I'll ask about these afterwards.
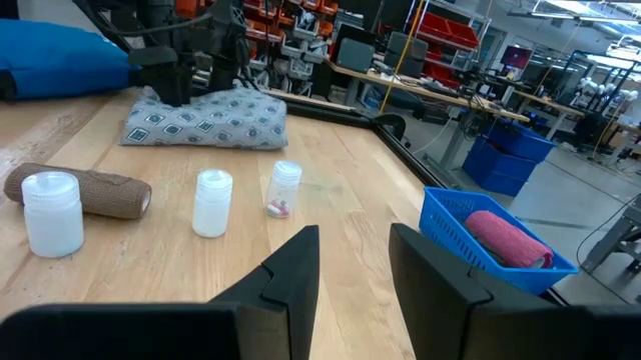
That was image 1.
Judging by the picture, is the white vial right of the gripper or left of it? left
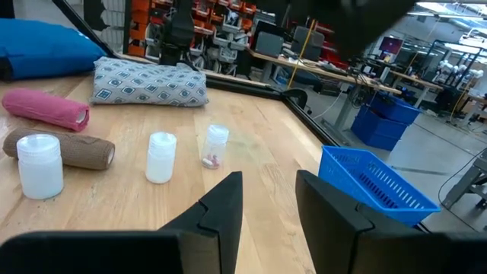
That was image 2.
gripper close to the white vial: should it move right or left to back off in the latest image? right
